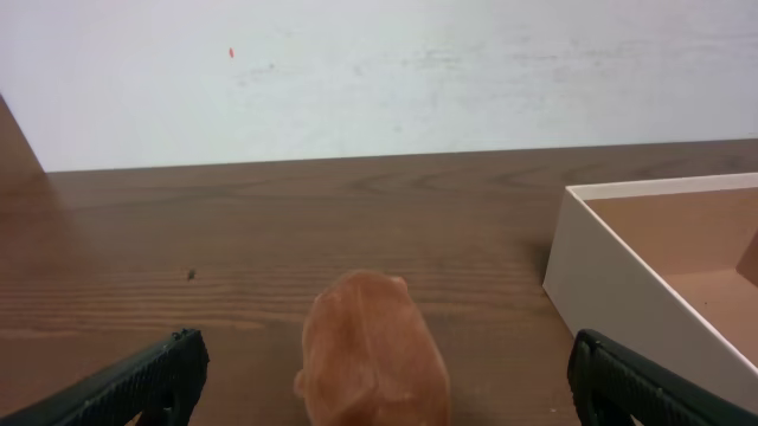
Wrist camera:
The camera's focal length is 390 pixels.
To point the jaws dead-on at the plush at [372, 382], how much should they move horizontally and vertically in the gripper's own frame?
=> 0.4cm to the left and 9.6cm down
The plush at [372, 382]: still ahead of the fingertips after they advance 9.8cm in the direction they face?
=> no
